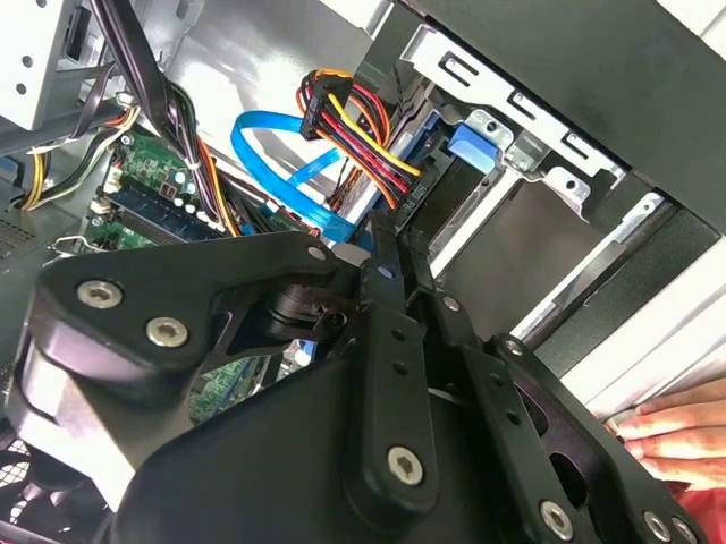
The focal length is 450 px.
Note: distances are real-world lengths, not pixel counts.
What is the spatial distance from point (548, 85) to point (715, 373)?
0.390 meters

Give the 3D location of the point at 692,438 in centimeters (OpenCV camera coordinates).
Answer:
(26.4, 13.5, 35.3)

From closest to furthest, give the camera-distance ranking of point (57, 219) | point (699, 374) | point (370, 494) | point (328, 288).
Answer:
point (370, 494) → point (328, 288) → point (57, 219) → point (699, 374)

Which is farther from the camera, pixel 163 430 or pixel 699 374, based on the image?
pixel 699 374

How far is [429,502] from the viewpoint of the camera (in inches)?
2.46

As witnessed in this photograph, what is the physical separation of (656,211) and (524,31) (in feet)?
0.251

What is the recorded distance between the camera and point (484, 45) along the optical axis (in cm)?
12.8

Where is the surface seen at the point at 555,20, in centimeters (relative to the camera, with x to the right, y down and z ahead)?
(5.4, -6.9, 12.4)

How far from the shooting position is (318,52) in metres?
0.292

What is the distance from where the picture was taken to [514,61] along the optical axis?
12.9cm

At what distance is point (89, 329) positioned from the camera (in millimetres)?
67

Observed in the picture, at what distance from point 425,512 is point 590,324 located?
0.131 metres

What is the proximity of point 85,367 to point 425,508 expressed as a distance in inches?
2.17

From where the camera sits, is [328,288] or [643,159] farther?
[643,159]

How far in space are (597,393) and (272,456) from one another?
0.421m

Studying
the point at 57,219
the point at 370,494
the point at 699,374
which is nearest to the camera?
the point at 370,494

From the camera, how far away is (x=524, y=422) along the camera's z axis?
0.087 meters

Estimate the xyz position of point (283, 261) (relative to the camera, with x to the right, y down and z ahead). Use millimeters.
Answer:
(-19, -2, 107)

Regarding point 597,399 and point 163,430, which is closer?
point 163,430

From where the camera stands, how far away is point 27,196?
0.317 meters

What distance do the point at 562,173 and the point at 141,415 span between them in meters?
0.149

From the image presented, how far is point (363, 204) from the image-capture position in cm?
18.2

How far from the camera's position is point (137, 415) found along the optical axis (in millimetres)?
71
